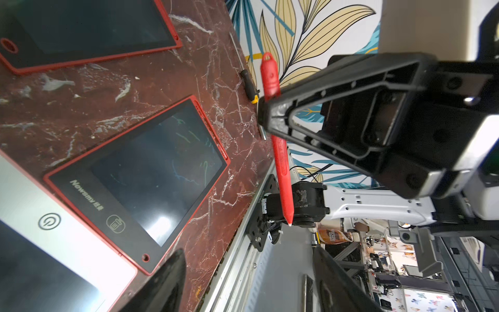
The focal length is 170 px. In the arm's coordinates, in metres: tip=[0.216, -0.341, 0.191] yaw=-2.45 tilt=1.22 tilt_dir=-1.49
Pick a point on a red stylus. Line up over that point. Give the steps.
Red stylus: pixel (269, 70)
Spot straight below the gripper: (110, 245)
Gap right in the image ≈ -0.031 m (as if seen from straight overhead; perspective puts the point's pixel right of the landing spot)
Gap up in the image ≈ 0.079 m
Image right, in the arm's axes = (cos(yaw), sin(yaw)) = (cos(-2.45), sin(-2.45)) = (-0.770, -0.638)
Image up, in the arm's axes = (-sin(yaw), cos(yaw)) = (0.638, -0.770)
Move = gap right · image right + gap up · image up = -0.031 · (-0.770, -0.638) + 0.079 · (0.638, -0.770) = (0.074, -0.041) m
Target = tip + move = (0.216, -0.341) + (0.074, -0.041) = (0.290, -0.382) m
Distance to move = √(0.074² + (-0.041)²) = 0.085 m
Lined up already (within 0.02 m)? 0.085 ≥ 0.02, so no
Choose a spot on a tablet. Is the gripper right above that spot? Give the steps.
Tablet: pixel (137, 185)
Spot straight below the gripper: (110, 245)
Gap right in the image ≈ 0.012 m
Gap up in the image ≈ 0.061 m
Image right, in the arm's axes = (cos(yaw), sin(yaw)) = (cos(-2.45), sin(-2.45)) = (-0.770, -0.638)
Image up, in the arm's axes = (-sin(yaw), cos(yaw)) = (0.638, -0.770)
Move = gap right · image right + gap up · image up = 0.012 · (-0.770, -0.638) + 0.061 · (0.638, -0.770) = (0.030, -0.055) m
Target = tip + move = (0.216, -0.341) + (0.030, -0.055) = (0.246, -0.396) m
Distance to move = √(0.030² + (-0.055)²) = 0.063 m
Lined up (within 0.02 m)? 0.063 ≥ 0.02, so no
